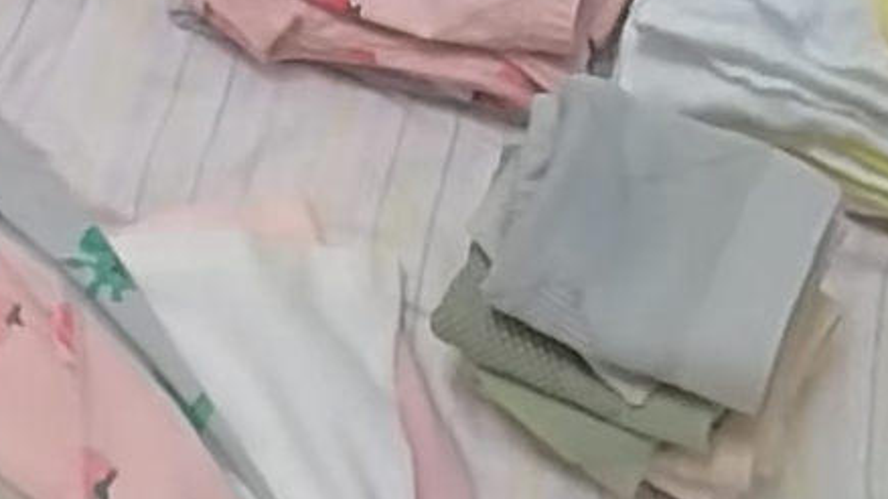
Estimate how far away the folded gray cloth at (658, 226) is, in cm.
44.0
